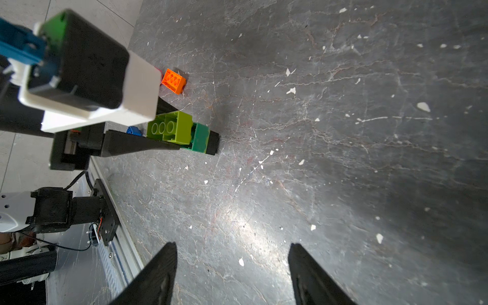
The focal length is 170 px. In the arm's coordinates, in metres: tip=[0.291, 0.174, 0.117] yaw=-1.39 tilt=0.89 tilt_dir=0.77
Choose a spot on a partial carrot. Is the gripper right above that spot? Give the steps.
Partial carrot: at (184, 132)
Where the gripper would land: (294, 225)
Error right in the image ≈ -0.098 m
Error up in the image ≈ 0.094 m
Image right, in the arm's axes = (cos(yaw), sin(yaw)) = (cos(-1.39), sin(-1.39)) = (0.180, -0.984)
Image up, in the arm's axes = (-sin(yaw), cos(yaw)) = (0.984, 0.180)
Move = error right × image right + error up × image up = -0.098 × (0.180, -0.984) + 0.094 × (0.984, 0.180) = (0.075, 0.113) m
Goal = tip + move = (0.291, 0.174) + (0.075, 0.113) = (0.366, 0.287) m
Distance to move = √(0.075² + 0.113²) = 0.136 m
Lined up (within 0.02 m)? 0.136 ≥ 0.02, so no
